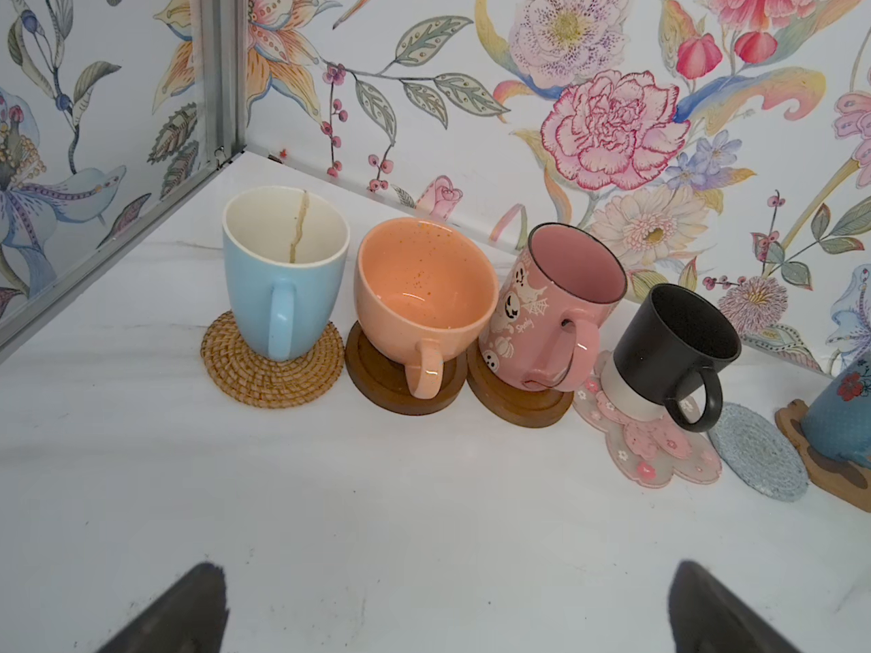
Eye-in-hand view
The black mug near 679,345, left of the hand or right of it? Right
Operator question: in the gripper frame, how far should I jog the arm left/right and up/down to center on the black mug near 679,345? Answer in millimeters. 197 mm to the right, 94 mm down
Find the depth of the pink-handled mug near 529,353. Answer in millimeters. 380 mm
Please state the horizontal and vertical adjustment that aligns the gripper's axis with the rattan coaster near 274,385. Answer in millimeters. 127 mm to the left, 103 mm down
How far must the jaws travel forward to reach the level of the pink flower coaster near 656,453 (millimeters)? 276 mm
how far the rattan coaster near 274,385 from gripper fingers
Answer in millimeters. 286 mm
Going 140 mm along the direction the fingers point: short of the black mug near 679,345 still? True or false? True
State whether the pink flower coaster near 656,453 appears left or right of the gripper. Right
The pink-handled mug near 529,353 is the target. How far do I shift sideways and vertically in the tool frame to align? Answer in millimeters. 72 mm to the right, 99 mm down
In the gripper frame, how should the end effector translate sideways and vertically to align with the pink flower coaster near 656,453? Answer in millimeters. 202 mm to the right, 204 mm down
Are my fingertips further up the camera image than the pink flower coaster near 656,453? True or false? False
